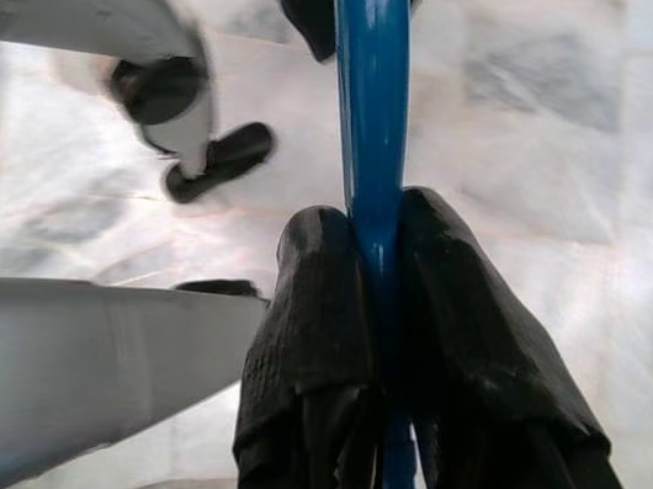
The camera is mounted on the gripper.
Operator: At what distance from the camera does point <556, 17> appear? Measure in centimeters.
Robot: 82.8 centimeters
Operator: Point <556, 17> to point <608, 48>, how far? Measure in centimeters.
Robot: 9.8 centimeters
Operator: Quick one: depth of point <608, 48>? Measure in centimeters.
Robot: 80.9 centimeters
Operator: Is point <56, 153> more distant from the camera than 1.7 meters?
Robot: No
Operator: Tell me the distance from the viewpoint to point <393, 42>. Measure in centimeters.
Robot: 6.7 centimeters
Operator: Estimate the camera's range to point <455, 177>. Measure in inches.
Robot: 30.5 inches
